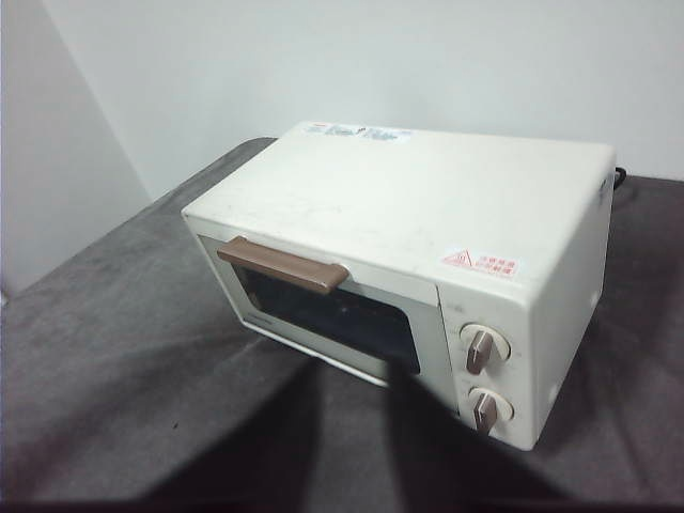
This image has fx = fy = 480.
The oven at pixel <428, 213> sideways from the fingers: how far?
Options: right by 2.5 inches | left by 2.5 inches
right by 2.5 inches

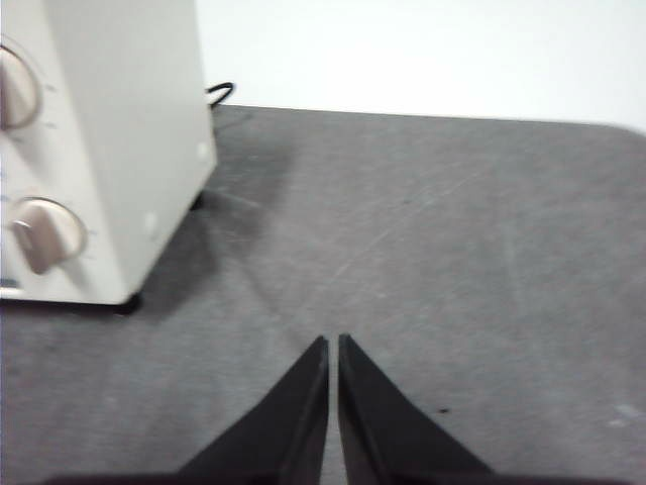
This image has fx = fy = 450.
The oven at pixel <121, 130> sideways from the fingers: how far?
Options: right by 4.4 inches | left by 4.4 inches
left by 4.4 inches

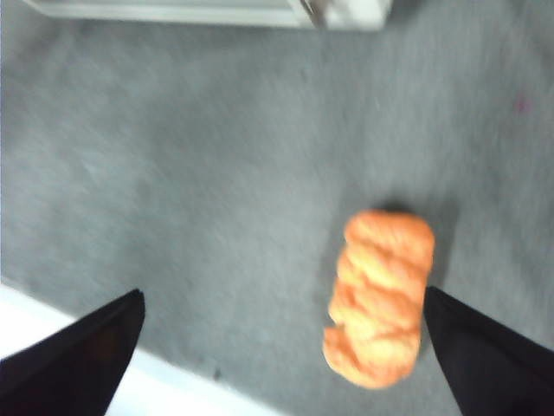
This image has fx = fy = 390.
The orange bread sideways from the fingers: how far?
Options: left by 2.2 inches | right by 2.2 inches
right by 2.2 inches

